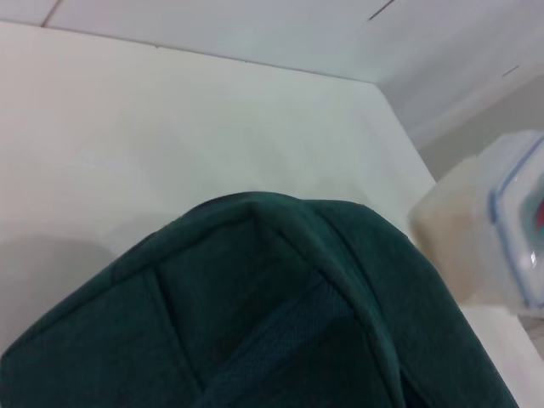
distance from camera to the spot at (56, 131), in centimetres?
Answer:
35.2 centimetres.
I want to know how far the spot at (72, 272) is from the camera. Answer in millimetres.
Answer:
310 millimetres.
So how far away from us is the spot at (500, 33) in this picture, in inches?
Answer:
36.5 inches.
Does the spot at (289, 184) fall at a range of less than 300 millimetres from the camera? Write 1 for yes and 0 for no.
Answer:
0
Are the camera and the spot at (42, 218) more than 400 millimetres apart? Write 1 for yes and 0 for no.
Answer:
0
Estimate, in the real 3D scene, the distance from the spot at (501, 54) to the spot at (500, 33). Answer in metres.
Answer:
0.149 metres.
